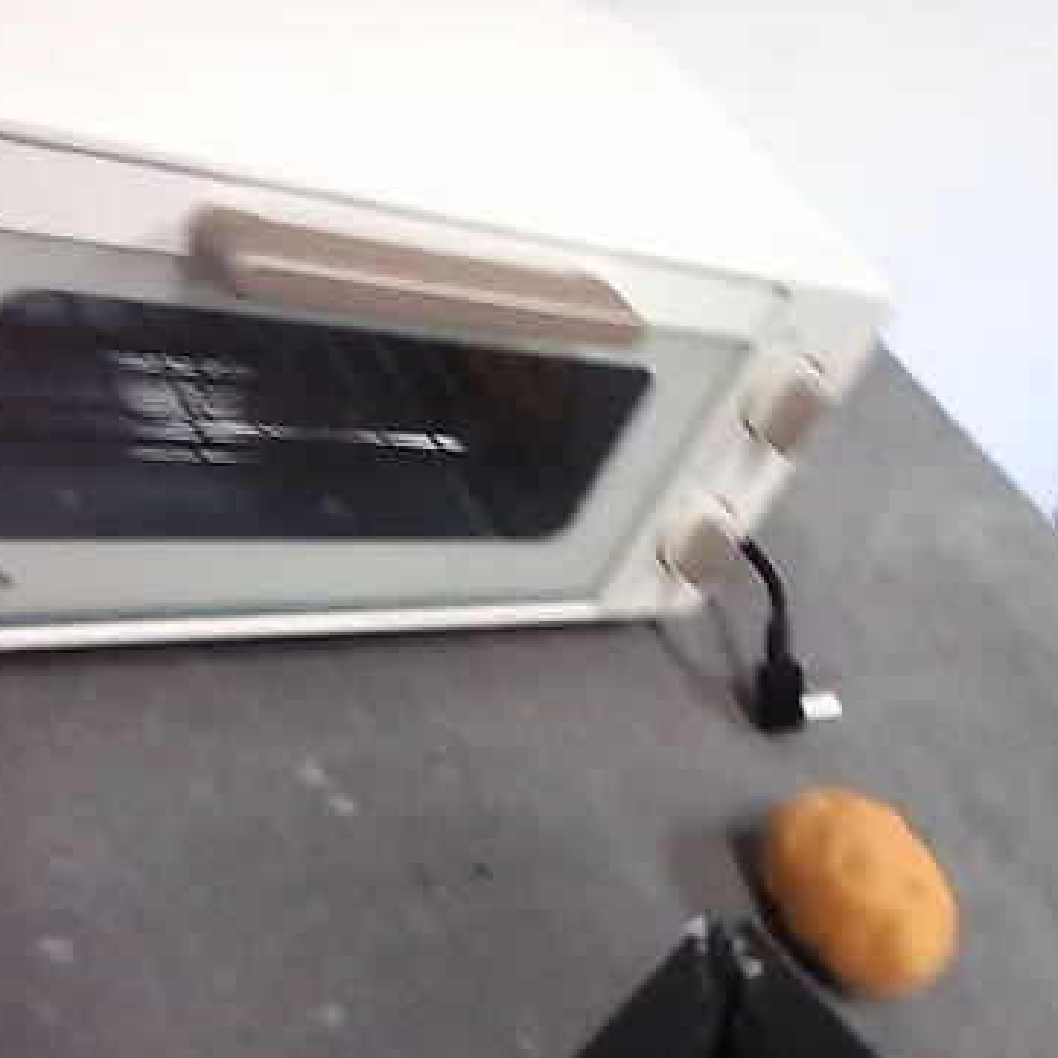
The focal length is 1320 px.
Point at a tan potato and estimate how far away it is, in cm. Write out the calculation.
Position in the image: (861, 890)
Edge pixels: (788, 802), (932, 978)
Apparent size = sqrt((932 - 788)^2 + (978 - 802)^2) = 227 px
Physical size: about 9.0 cm
Depth = focal length * physical size / apparent size = 1320 * 9.0 / 227 = 52.3 cm
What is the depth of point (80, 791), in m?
0.427
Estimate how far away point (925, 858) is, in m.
0.538
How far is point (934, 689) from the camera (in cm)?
73.6
